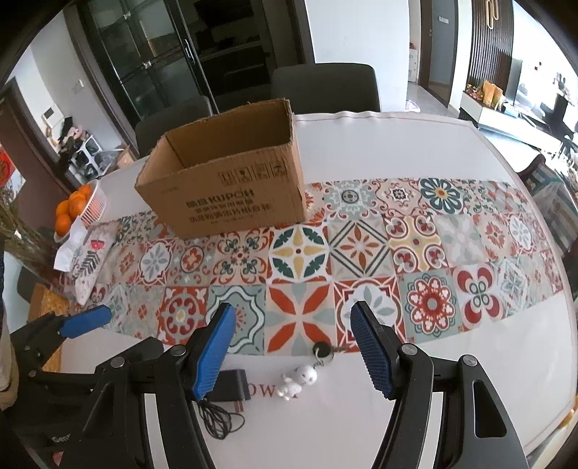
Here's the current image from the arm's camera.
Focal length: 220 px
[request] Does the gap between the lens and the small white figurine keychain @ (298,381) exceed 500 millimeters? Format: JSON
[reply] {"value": false}
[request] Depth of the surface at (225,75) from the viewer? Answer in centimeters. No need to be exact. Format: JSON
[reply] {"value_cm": 237}
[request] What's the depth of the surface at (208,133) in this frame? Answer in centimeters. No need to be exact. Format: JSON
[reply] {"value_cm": 33}
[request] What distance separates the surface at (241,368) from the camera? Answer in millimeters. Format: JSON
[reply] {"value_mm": 252}
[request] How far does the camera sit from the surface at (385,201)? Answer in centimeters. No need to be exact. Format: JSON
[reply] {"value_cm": 35}
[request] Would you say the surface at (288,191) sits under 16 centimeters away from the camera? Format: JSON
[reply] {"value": false}
